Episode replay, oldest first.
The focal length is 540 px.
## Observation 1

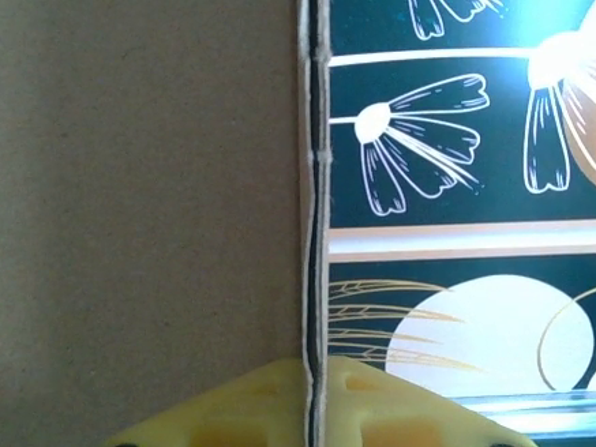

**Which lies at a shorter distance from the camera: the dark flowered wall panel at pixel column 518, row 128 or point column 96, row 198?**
Point column 96, row 198 is closer.

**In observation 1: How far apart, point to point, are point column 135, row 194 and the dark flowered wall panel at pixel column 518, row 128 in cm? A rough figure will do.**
I get 47 centimeters.

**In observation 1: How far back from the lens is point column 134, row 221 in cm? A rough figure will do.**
Estimated at 12 centimeters.

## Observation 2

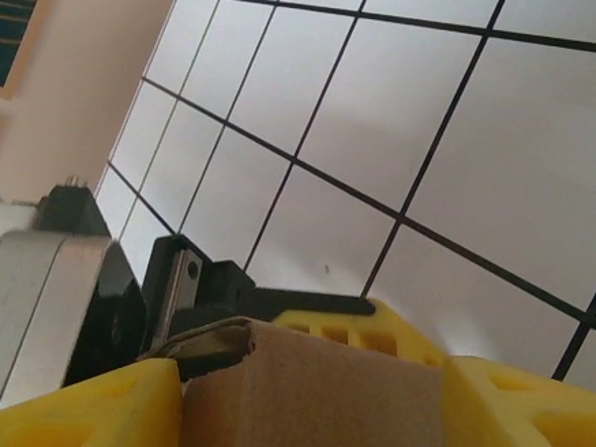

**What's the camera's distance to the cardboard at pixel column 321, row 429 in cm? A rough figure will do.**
Roughly 9 centimeters.

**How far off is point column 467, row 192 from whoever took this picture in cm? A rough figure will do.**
Estimated at 25 centimeters.

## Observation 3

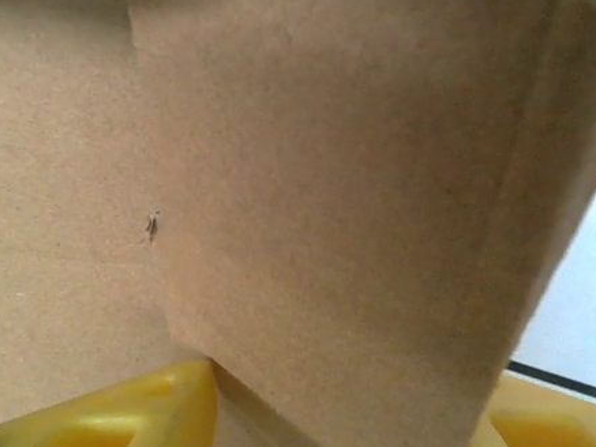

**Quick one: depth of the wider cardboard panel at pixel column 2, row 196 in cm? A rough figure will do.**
It's 10 centimeters away.

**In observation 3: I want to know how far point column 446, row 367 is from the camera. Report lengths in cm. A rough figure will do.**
Estimated at 6 centimeters.

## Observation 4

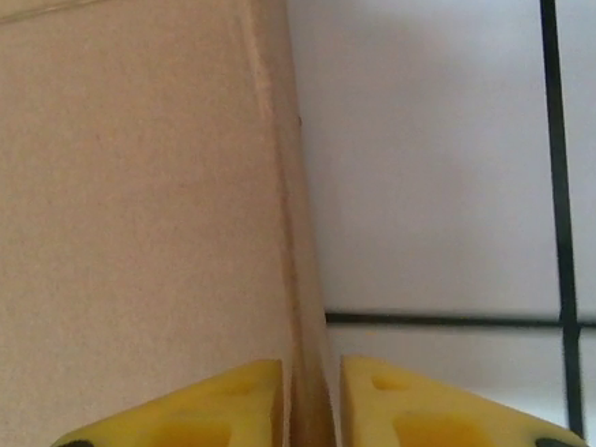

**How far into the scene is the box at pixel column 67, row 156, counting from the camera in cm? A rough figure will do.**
Somewhere near 14 centimeters.

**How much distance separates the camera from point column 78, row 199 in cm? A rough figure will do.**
It's roughly 14 centimeters from the lens.

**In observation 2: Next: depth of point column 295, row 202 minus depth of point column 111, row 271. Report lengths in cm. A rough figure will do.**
23 centimeters farther.

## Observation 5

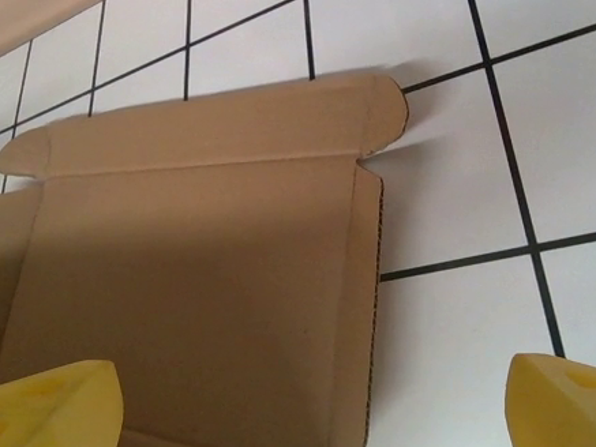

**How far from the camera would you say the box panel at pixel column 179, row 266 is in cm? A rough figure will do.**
About 33 centimeters.

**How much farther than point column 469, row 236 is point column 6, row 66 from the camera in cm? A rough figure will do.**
Approximately 27 centimeters.

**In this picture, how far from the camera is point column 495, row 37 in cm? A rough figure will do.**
I'd estimate 27 centimeters.

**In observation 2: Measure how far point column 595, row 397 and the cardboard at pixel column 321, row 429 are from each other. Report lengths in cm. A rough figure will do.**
The distance is about 4 centimeters.

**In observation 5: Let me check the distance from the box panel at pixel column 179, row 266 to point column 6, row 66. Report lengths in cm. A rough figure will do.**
roughly 34 centimeters

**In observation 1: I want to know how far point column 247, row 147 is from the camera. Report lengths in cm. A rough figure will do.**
Estimated at 11 centimeters.

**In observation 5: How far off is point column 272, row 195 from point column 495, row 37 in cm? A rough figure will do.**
About 15 centimeters apart.

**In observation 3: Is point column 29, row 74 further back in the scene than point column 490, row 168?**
yes

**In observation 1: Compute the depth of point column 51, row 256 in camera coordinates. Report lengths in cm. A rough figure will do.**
12 centimeters from the camera.

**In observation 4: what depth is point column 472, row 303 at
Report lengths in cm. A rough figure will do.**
Roughly 13 centimeters.

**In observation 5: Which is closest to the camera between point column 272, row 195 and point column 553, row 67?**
That would be point column 553, row 67.

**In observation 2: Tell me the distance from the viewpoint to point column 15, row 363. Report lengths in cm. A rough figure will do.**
Close to 9 centimeters.

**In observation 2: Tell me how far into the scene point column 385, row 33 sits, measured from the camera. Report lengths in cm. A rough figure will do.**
About 31 centimeters.

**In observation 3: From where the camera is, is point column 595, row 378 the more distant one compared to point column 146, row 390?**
yes

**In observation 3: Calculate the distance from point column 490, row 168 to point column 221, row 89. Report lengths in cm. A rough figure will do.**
~3 centimeters

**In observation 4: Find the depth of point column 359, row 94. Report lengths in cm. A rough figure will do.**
14 centimeters from the camera.

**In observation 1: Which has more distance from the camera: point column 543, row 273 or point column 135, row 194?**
Point column 543, row 273, it's more distant.

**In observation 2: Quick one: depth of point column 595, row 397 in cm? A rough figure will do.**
7 centimeters, roughly.

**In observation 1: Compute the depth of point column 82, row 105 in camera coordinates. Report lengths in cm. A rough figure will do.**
It's 11 centimeters away.

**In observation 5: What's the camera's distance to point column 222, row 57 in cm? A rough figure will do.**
Close to 37 centimeters.

